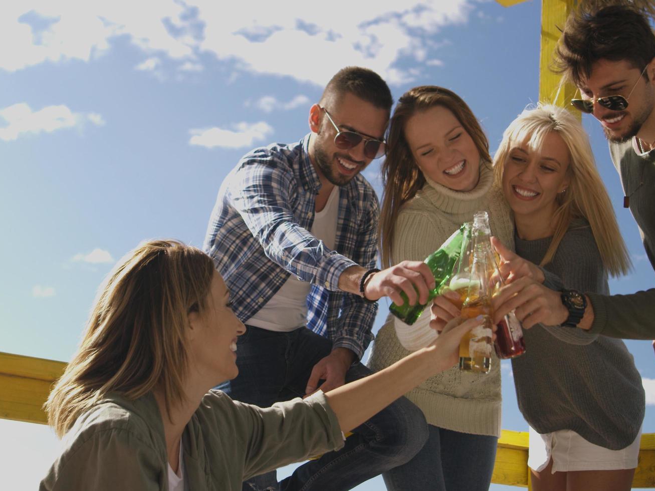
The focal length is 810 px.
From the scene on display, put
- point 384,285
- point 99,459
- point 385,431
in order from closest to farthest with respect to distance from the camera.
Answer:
point 99,459 → point 384,285 → point 385,431

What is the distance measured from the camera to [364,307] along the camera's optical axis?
317 centimetres

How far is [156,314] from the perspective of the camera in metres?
2.00

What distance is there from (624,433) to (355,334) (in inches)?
39.6

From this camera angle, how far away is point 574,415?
110 inches

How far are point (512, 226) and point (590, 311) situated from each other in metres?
0.65

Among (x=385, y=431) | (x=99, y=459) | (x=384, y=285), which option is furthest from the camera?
(x=385, y=431)

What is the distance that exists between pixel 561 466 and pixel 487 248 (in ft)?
3.17

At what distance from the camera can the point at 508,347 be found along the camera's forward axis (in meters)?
2.24

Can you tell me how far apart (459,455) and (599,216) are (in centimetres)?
96

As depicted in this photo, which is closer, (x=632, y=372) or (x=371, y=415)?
(x=371, y=415)

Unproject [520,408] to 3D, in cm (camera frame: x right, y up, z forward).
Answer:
(69, -58, 290)

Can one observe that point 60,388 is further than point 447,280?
No

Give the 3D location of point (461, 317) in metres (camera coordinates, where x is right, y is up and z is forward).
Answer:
(0.38, -0.21, 2.30)

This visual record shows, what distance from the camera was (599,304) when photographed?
2303 millimetres

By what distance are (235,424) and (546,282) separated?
3.40ft

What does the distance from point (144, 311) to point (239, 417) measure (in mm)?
437

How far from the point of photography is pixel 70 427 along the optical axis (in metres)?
1.93

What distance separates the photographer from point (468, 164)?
9.37 ft

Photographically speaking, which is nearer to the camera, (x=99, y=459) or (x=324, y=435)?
(x=99, y=459)

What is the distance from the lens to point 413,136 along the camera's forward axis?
2950 millimetres

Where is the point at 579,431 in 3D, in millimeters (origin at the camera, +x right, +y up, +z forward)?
(877, -649, 2821)

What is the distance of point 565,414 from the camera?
2803mm
